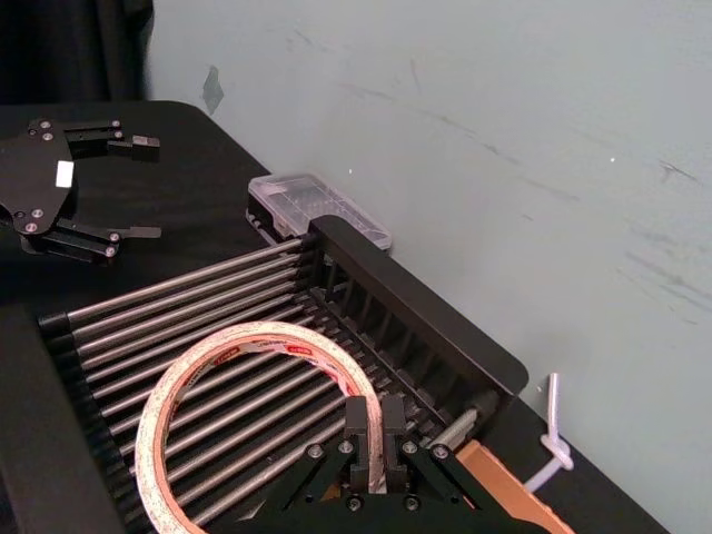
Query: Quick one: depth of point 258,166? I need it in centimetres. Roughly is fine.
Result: 63
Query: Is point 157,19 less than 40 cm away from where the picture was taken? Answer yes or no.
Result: no
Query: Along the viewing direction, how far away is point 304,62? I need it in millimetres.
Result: 512
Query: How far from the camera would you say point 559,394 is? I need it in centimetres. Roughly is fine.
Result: 36
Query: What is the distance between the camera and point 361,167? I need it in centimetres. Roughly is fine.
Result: 48
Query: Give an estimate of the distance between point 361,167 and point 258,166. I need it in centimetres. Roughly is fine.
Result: 21
